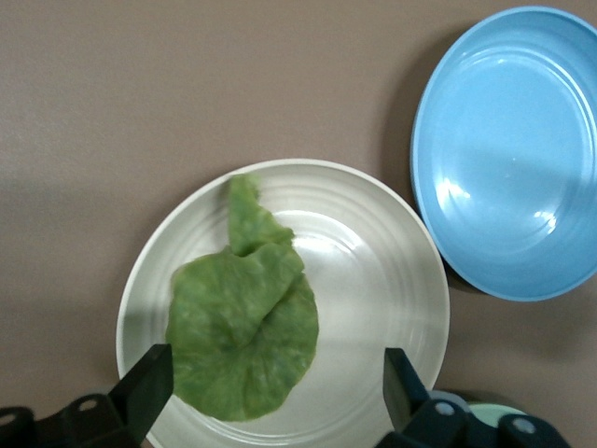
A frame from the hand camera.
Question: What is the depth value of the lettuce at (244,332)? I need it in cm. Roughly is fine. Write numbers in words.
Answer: nineteen centimetres

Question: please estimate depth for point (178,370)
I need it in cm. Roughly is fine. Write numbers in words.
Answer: nineteen centimetres

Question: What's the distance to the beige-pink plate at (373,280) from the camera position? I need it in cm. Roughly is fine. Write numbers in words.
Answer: twenty-four centimetres

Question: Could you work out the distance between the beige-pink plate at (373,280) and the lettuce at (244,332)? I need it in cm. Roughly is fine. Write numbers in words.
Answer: nine centimetres

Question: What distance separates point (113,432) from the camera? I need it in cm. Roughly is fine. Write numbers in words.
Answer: nine centimetres

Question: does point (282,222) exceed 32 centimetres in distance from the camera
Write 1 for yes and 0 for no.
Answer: 0

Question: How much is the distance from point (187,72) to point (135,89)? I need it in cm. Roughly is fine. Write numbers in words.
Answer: three centimetres

